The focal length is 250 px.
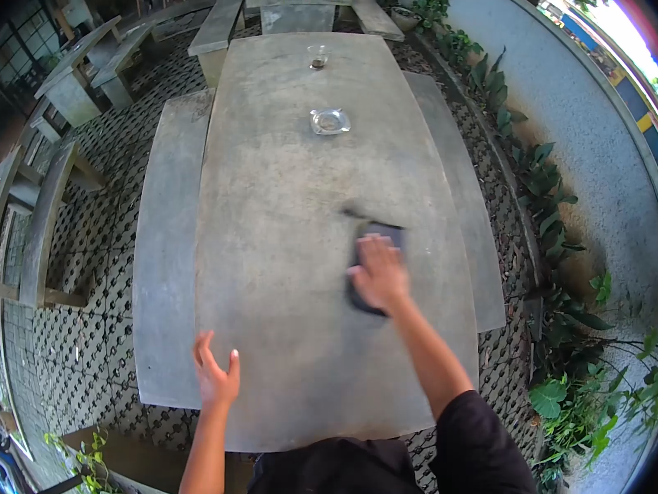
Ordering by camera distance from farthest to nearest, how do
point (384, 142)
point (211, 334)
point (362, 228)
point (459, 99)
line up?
point (459, 99)
point (384, 142)
point (362, 228)
point (211, 334)

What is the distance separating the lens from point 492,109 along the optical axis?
5.492ft

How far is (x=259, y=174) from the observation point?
0.616 metres

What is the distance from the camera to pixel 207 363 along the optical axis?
391 millimetres

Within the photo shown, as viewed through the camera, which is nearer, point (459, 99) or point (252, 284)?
point (252, 284)

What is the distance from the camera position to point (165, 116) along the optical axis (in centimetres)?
96.2

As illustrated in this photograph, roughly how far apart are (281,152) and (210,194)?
21.6 centimetres

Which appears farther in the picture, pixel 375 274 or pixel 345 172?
pixel 345 172

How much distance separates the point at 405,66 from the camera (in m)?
1.820

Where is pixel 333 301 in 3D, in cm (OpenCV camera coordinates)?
(1.0, 11.8, 54.0)

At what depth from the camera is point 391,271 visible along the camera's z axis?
1.801ft

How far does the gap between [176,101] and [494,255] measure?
1.706m

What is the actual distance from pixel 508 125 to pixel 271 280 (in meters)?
2.171

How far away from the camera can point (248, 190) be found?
59.8 centimetres

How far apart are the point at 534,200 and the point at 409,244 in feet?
5.627

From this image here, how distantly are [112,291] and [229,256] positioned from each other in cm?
125.3

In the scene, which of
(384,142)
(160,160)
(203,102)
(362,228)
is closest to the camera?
(362,228)

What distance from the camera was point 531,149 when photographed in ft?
4.449

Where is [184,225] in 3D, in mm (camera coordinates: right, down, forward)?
(-531, -83, 827)

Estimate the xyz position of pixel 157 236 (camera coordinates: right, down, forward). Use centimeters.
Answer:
(-64.8, -4.6, 80.1)

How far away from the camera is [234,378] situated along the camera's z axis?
1.350 feet

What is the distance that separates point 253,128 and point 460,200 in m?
0.894

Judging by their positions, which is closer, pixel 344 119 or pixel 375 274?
pixel 375 274
